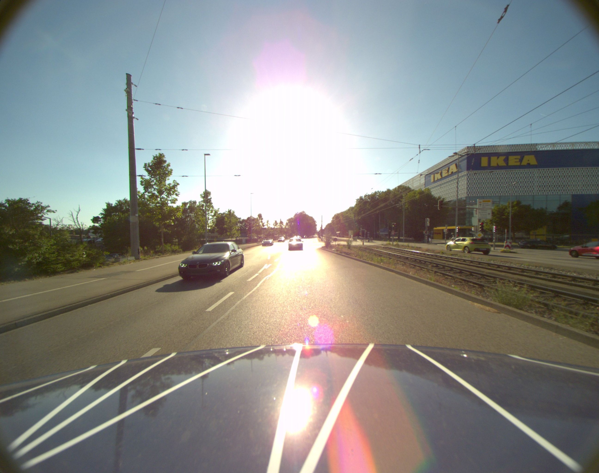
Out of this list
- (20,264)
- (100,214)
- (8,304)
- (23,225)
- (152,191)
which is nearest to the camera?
(8,304)

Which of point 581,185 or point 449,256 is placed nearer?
point 449,256

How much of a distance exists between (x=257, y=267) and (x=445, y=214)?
227ft

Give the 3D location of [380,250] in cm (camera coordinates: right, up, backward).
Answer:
(870, -123, -2284)

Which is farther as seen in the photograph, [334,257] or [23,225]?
[334,257]

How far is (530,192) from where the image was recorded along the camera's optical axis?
69774 mm

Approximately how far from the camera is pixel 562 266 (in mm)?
9958

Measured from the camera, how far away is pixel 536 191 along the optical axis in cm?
6959

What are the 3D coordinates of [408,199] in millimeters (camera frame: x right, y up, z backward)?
(34848, 12621, -68008)

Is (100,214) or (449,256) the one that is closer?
(449,256)

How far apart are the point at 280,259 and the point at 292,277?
668 cm

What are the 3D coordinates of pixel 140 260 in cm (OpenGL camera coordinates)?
(-1079, -144, -1419)

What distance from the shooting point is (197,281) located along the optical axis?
8515 millimetres

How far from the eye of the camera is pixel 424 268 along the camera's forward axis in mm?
10629

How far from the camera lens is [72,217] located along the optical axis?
10893 millimetres

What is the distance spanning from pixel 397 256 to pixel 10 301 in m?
19.7

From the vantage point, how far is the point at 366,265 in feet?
33.0

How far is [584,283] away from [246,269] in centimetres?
1370

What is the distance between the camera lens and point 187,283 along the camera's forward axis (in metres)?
8.21

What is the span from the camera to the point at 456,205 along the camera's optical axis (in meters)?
26.5

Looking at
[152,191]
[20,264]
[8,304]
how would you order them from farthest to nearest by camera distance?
[152,191], [20,264], [8,304]

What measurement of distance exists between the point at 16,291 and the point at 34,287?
426 mm

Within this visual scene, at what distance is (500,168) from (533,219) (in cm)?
2722
